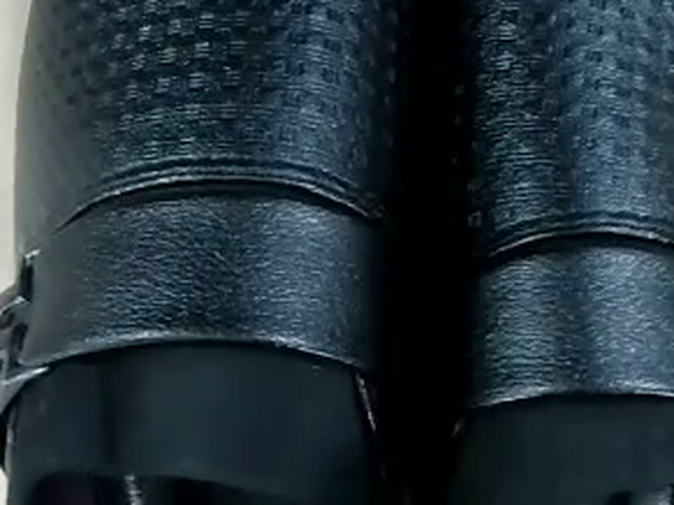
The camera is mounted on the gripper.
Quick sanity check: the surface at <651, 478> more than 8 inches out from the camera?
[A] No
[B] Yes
[A]
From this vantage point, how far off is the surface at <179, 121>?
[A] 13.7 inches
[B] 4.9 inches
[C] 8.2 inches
[B]
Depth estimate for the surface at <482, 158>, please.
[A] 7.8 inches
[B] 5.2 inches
[B]
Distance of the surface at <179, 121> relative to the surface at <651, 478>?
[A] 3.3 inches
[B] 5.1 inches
[A]
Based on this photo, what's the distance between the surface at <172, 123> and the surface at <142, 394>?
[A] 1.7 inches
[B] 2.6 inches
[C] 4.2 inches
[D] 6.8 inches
[A]
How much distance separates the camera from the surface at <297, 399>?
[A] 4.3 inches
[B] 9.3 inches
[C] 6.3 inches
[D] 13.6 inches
[A]
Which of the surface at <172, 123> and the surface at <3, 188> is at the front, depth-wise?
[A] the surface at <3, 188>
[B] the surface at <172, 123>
[B]
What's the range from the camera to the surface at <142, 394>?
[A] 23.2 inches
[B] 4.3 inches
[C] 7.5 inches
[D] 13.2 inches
[B]
